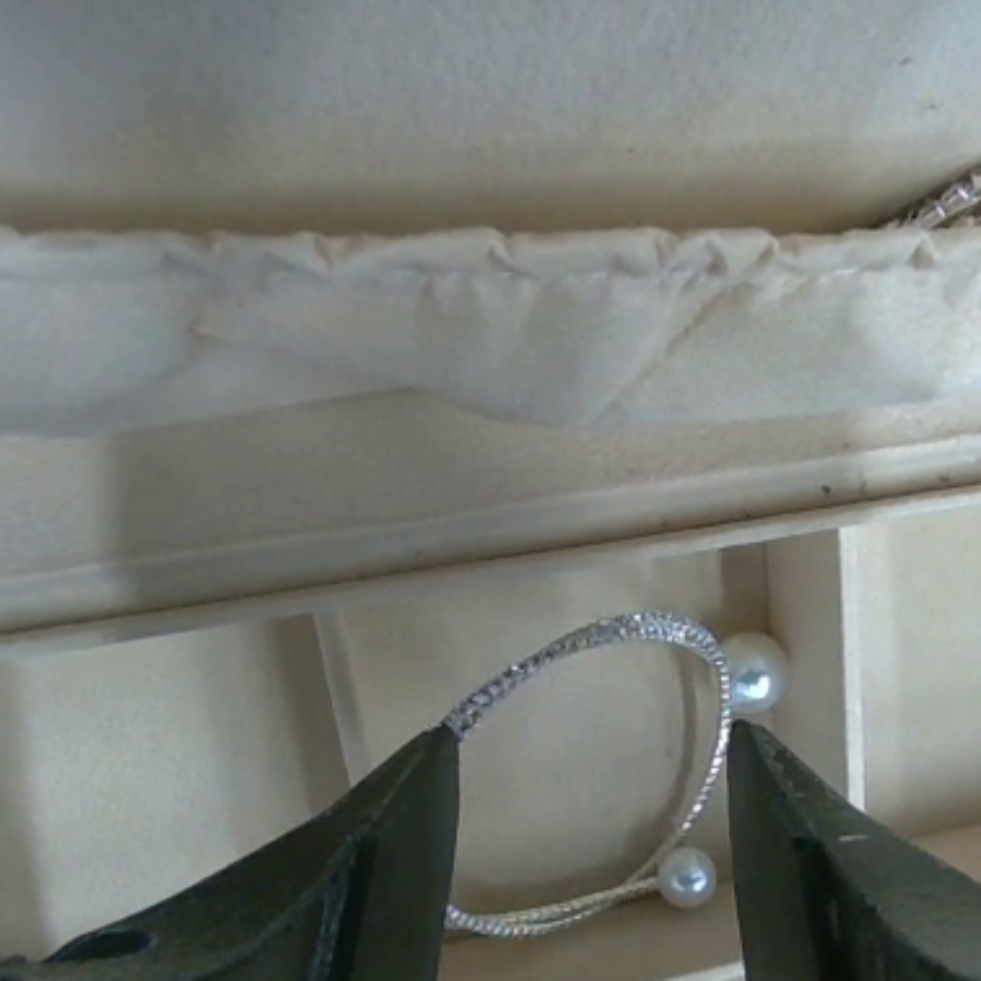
* **fingertip-to-pearl located at (756, 660) lateral offset:** Right: 31mm
* **end effector to the pearl located at (756, 660) axial:** 38mm
